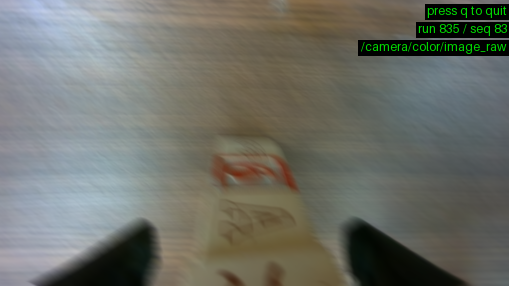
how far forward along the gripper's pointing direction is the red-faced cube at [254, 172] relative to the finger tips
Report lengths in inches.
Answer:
about 0.5 inches
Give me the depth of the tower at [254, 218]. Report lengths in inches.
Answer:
about 2.8 inches
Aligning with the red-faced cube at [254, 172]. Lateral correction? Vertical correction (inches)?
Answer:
right by 0.0 inches; up by 0.8 inches
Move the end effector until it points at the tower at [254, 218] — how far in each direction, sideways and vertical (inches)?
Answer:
right by 0.0 inches; up by 0.9 inches
